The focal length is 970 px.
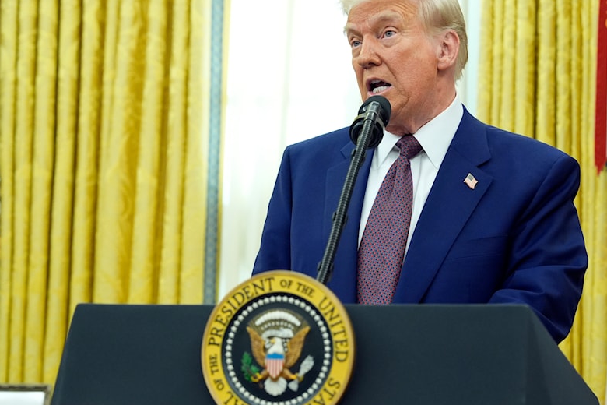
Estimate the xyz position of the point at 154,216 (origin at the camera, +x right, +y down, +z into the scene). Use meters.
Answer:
(-0.59, 0.06, 3.85)

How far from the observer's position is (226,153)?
392 centimetres

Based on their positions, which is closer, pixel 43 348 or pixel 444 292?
pixel 444 292

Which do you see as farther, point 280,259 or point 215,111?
point 215,111

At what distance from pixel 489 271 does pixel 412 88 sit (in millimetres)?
502

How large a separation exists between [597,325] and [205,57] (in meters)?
1.82

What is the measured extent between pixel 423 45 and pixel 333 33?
5.88 feet

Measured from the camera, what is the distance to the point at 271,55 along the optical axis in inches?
155

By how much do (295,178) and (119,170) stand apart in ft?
6.05

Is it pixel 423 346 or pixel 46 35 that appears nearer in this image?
pixel 423 346

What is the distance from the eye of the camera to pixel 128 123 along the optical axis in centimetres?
388

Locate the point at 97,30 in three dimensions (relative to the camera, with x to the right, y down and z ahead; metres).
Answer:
(-0.84, -0.70, 3.95)

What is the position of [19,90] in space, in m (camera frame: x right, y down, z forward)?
(-1.16, -0.46, 3.95)

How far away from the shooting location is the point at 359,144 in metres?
1.42

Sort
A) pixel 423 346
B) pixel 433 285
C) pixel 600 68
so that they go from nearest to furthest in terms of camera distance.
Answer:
1. pixel 423 346
2. pixel 433 285
3. pixel 600 68

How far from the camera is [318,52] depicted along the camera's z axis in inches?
154

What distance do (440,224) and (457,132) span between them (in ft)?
1.00

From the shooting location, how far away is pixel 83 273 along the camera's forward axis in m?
3.86

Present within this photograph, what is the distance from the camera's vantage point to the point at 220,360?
1.13 metres

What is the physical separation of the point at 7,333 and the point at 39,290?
230 millimetres

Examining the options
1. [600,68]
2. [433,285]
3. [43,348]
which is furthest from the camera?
[43,348]

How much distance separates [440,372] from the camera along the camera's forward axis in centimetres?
110

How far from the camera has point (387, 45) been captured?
2.11m
